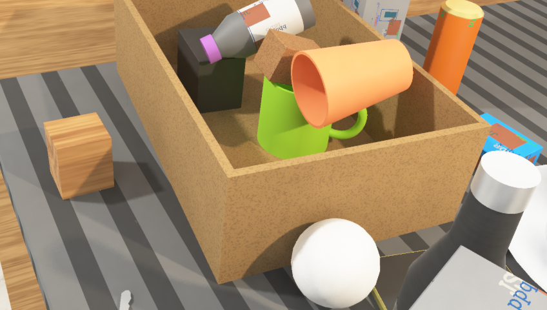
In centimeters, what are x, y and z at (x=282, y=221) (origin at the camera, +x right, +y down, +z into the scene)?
(0.8, 5.6, 50.1)

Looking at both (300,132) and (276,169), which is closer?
(276,169)

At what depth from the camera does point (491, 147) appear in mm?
685

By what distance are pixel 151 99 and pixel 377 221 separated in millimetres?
264

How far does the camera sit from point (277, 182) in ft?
1.537

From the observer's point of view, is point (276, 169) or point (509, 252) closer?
point (276, 169)

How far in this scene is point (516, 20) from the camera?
1.080 meters

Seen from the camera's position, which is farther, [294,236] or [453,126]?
[453,126]

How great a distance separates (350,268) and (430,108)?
222mm

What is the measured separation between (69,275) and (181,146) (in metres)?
0.147

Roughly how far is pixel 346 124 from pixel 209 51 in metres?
0.195

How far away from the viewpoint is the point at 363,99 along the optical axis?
564mm

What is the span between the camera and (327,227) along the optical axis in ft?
1.584

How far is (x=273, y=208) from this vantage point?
0.486 m

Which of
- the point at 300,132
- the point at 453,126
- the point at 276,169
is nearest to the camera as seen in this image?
the point at 276,169

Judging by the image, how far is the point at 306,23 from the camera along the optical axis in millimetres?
661

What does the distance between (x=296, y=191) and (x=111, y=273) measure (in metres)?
0.175

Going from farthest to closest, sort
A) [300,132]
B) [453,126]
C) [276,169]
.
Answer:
[300,132], [453,126], [276,169]

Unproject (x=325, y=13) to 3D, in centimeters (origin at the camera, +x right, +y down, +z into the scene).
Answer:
(6.7, -18.1, 76.5)

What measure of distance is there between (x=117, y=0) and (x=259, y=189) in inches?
14.08

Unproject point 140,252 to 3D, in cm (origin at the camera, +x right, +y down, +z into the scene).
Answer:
(-11.9, 8.8, 53.3)

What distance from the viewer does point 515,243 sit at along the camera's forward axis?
1.900ft

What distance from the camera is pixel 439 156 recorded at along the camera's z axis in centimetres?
54.0
